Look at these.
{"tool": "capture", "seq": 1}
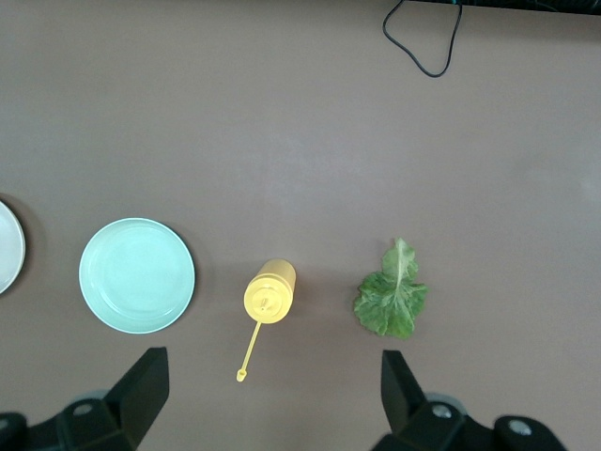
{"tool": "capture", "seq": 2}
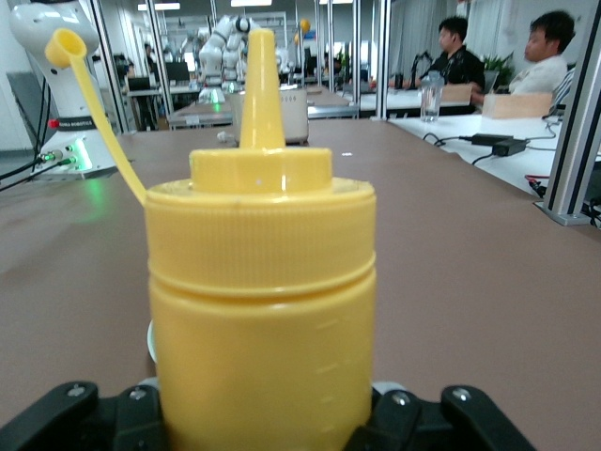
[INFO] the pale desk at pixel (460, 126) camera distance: 144.6 centimetres
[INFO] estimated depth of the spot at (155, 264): 7.9 centimetres
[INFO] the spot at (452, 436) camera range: 9.4 centimetres
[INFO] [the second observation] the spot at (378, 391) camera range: 11.3 centimetres
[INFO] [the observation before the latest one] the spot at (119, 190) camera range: 63.3 centimetres
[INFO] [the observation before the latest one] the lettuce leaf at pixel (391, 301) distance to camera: 61.4 centimetres
